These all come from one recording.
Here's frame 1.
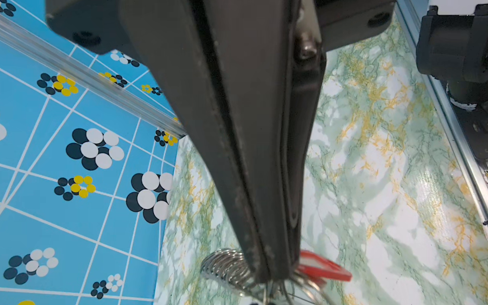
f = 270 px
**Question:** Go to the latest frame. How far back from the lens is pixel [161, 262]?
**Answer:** around 72.7cm

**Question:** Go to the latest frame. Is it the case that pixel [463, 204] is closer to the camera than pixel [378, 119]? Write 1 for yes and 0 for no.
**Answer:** 1

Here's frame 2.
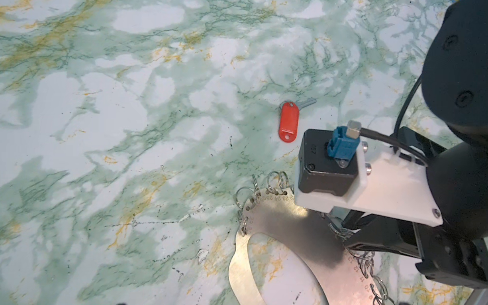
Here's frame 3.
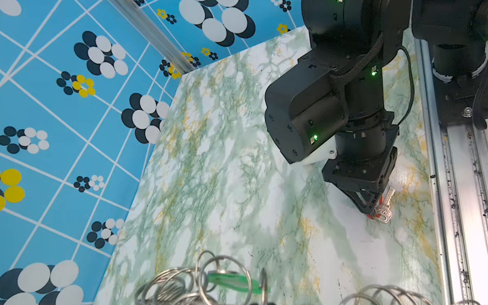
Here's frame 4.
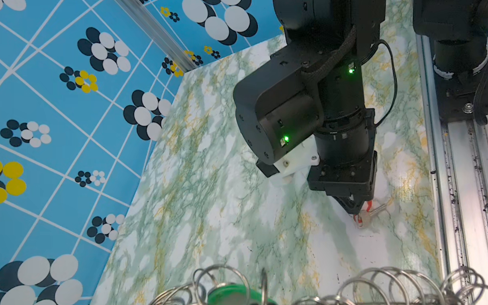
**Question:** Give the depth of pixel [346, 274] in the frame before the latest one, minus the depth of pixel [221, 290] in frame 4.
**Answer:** 22.7cm

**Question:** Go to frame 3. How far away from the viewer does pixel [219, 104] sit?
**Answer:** around 74.9cm

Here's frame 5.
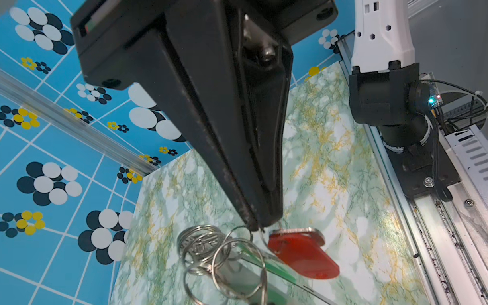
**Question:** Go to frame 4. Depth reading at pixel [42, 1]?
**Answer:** around 67.4cm

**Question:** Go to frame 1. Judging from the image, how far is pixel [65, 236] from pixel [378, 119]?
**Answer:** around 70.4cm

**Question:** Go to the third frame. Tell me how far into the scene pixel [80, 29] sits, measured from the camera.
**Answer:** around 73.8cm

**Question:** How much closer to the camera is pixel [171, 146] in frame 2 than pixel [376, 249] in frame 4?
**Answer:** 7.1cm

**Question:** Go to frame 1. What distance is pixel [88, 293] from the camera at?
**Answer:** around 62.5cm

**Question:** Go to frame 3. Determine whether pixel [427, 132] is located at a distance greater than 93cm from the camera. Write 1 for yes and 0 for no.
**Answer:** 0

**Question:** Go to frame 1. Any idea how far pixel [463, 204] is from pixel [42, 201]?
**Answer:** around 79.0cm

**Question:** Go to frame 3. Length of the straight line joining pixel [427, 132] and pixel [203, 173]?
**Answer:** around 45.6cm

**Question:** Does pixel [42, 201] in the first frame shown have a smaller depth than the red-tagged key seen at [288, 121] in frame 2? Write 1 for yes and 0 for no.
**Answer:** 0

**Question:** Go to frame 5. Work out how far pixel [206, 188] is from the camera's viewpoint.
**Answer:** around 67.7cm

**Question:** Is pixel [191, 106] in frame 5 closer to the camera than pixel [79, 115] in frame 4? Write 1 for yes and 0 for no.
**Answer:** 1

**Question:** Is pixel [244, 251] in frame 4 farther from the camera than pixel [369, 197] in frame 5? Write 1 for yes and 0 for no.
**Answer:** 1

